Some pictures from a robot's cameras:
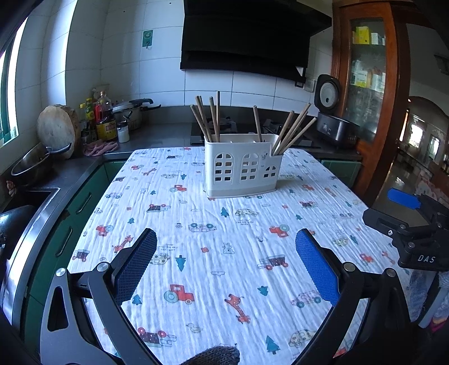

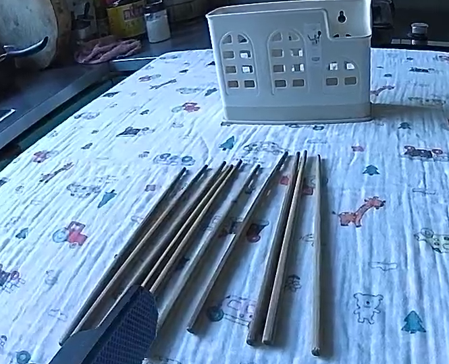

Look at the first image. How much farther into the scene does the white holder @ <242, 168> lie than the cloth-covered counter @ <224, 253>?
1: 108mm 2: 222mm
1
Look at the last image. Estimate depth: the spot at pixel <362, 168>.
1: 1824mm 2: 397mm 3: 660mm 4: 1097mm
2
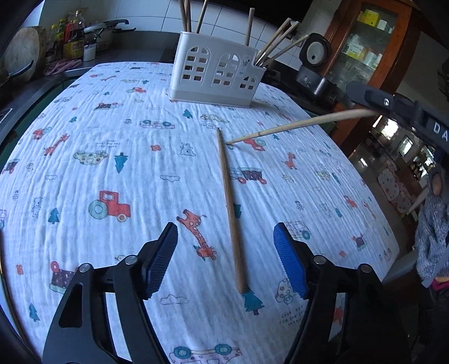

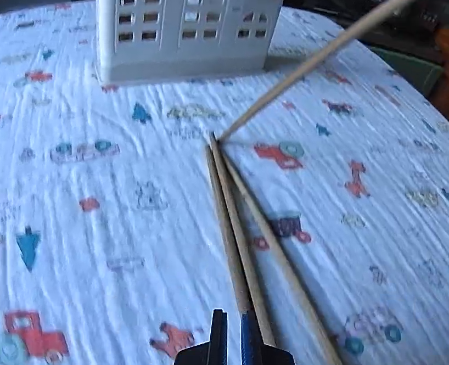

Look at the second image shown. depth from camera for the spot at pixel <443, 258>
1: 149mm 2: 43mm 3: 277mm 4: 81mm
3
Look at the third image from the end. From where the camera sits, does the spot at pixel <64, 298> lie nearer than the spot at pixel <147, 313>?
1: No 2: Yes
1
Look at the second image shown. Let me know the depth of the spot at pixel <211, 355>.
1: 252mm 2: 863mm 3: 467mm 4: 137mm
1
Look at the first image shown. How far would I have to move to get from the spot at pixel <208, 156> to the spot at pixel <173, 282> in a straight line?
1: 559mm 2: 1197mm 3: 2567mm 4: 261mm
4
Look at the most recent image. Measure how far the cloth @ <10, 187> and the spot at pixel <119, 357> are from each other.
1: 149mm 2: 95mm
1
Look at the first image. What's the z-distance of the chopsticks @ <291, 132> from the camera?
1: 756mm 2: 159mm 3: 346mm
3
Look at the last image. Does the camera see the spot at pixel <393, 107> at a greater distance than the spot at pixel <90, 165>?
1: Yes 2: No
1
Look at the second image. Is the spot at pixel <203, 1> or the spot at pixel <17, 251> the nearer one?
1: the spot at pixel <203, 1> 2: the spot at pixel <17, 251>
2
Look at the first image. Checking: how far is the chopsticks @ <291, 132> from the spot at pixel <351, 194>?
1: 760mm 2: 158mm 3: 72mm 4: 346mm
4
